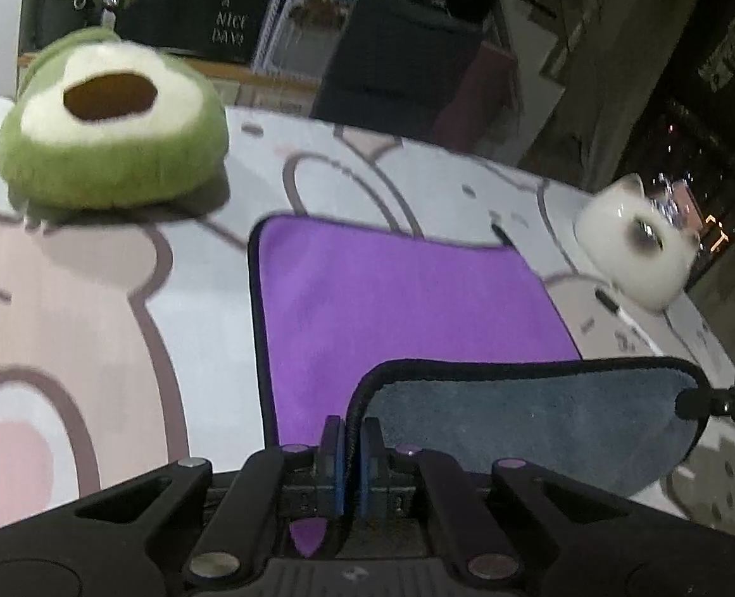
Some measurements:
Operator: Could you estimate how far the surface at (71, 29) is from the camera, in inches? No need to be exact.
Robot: 56 inches
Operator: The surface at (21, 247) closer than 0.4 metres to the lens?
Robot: yes
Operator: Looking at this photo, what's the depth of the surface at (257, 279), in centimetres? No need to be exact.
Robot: 31 centimetres
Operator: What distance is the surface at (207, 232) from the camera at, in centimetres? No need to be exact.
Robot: 33 centimetres
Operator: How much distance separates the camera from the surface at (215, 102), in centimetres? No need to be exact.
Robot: 31 centimetres
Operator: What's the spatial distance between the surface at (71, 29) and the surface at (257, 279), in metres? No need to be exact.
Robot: 1.93 metres
